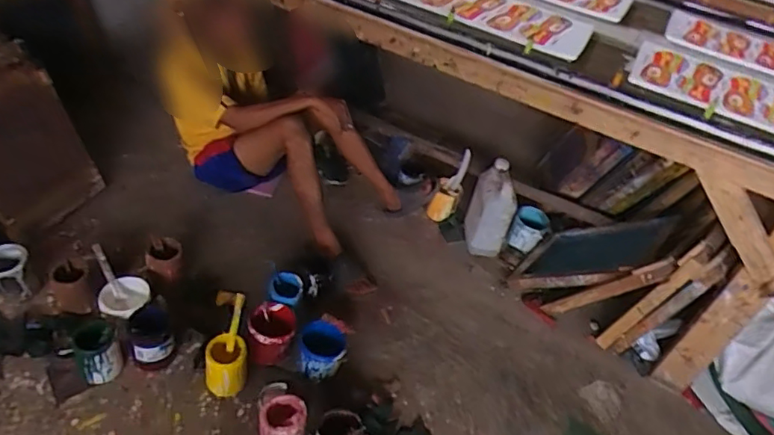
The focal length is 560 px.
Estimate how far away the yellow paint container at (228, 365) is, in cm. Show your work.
Edges: (226, 332), (224, 397)
Physical span: about 16.5 cm
Span in the image = sqrt((226 - 224)^2 + (397 - 332)^2) = 65 px
Distance from the camera = focal length * physical span / span in the image = 560 * 16.5 / 65 = 142.2 cm
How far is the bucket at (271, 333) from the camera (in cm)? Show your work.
Edges: (269, 301), (269, 365)
Physical span: about 17.3 cm
Span in the image = 365 - 301 = 64 px
Distance from the camera = focal length * physical span / span in the image = 560 * 17.3 / 64 = 151.4 cm
